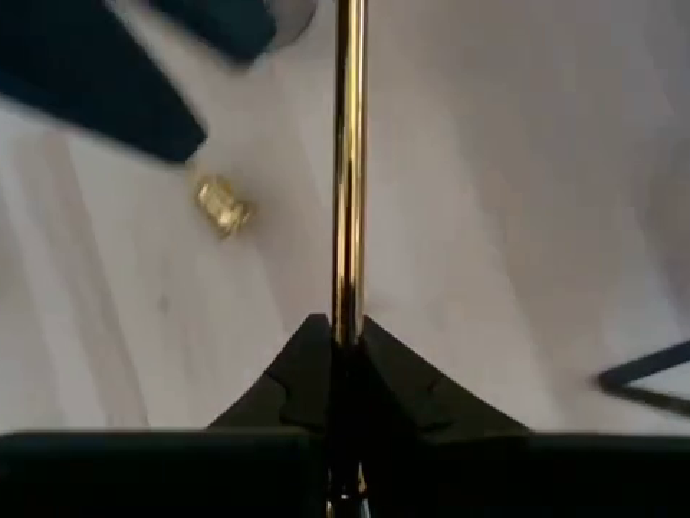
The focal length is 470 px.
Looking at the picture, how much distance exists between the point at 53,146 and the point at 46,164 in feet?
0.041

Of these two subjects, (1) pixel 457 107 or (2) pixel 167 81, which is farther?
(1) pixel 457 107

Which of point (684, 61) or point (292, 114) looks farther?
point (684, 61)

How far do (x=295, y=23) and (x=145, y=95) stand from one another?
22.0cm

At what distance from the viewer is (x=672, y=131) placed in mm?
318

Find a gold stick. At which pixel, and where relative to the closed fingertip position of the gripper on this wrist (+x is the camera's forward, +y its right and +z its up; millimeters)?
[347,160], offset (-22, 1, 36)

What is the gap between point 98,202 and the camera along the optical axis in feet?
0.897

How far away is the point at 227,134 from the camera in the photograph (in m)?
0.285

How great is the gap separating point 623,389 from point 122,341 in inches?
12.10

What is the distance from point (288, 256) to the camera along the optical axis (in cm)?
28.5

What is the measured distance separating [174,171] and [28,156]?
0.092 meters

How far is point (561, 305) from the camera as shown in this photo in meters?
0.303

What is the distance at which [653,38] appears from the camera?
32.0 centimetres

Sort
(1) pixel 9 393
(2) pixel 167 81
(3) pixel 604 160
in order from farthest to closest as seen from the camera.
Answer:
(3) pixel 604 160
(1) pixel 9 393
(2) pixel 167 81

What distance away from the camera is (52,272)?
0.879 feet

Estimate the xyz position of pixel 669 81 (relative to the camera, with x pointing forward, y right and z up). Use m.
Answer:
(0.319, 0.207, 0.114)

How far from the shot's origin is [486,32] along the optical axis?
30.8 cm

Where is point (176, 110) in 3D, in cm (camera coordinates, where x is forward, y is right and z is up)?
(9.1, -3.4, 3.0)
